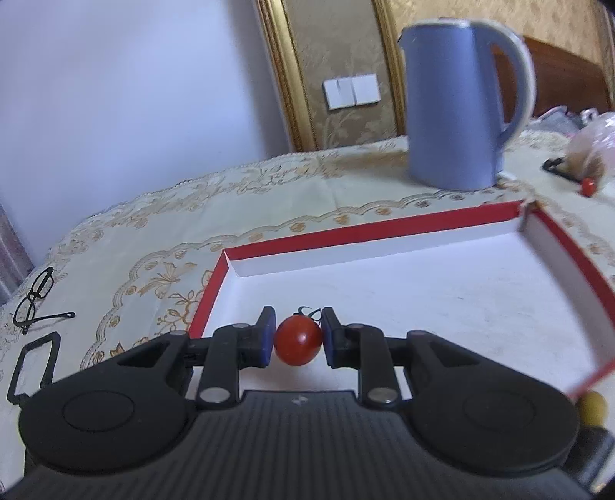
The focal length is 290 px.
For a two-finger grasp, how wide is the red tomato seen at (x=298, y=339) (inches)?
0.9 in
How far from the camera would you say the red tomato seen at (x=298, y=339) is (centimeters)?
12.5 cm
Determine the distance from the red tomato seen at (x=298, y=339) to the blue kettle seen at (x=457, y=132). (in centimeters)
32.4 cm
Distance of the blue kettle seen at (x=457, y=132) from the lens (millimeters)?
302 mm
